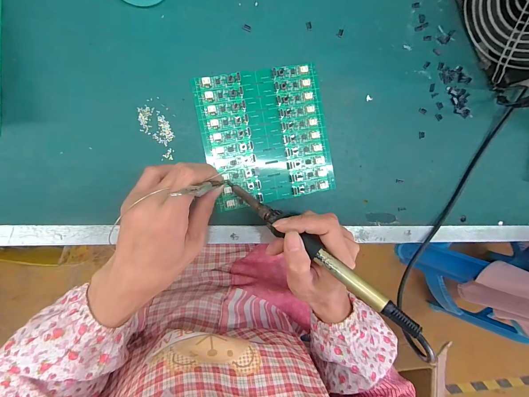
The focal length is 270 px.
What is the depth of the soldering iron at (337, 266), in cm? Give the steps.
Opposite edges: (225, 181), (435, 359)
Actual size across the view ≈ 23.8 cm
Size in the image = √((435 - 225)² + (359 - 181)²) = 275 px
Distance = focal length · actual size / size in the image = 270 · 23.8 / 275 = 23.4 cm
